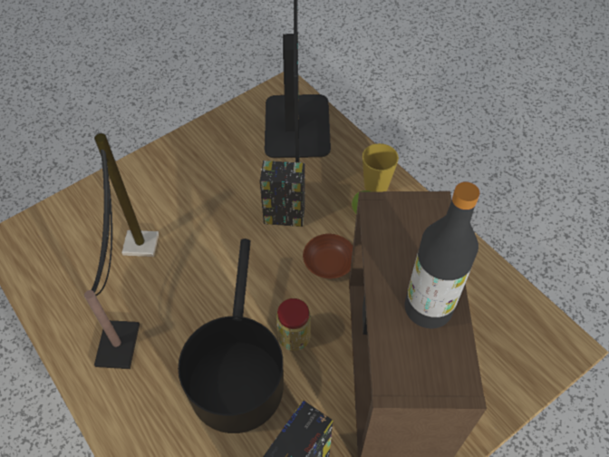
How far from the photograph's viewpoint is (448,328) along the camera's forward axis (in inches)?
40.55

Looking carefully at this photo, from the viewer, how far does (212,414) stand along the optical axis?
1.18m

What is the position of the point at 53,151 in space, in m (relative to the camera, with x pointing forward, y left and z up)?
(2.475, 0.969, 0.296)

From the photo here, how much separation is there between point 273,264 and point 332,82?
1.39 m

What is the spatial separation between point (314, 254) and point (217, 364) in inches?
13.19

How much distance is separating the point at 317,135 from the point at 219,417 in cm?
79.8

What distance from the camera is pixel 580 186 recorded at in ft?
7.78

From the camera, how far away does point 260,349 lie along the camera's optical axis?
4.464ft

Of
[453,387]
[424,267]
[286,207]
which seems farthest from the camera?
[286,207]

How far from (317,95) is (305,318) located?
731 millimetres

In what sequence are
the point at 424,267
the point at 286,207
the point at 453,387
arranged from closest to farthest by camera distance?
the point at 424,267 → the point at 453,387 → the point at 286,207

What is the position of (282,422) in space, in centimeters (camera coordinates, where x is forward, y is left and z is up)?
(127.9, 4.4, -38.0)

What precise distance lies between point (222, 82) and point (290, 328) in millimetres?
1651

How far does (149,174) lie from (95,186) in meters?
0.14

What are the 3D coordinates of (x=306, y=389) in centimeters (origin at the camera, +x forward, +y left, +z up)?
(131.6, -0.4, -32.4)

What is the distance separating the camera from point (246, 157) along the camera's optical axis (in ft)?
5.46

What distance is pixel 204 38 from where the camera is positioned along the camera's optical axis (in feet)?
9.32

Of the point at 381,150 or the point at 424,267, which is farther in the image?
the point at 381,150

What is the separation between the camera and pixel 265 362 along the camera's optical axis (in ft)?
4.41

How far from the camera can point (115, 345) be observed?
4.421 ft

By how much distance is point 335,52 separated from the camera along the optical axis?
109.63 inches
